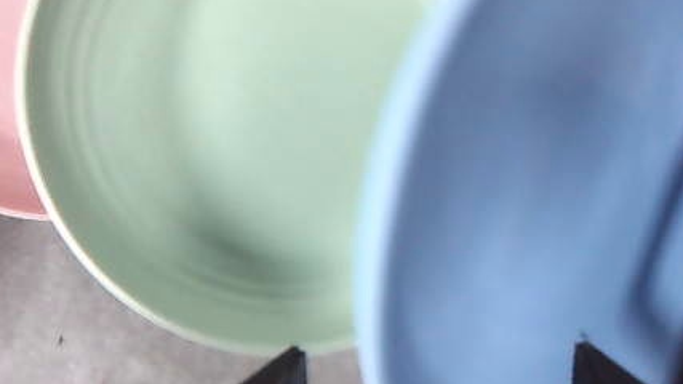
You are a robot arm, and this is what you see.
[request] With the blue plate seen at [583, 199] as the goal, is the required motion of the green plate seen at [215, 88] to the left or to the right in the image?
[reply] right
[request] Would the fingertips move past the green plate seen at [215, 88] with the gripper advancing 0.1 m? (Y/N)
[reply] N.
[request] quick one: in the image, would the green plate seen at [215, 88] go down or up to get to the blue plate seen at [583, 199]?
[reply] down
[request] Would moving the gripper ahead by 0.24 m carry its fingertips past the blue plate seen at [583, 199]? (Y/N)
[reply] Y.
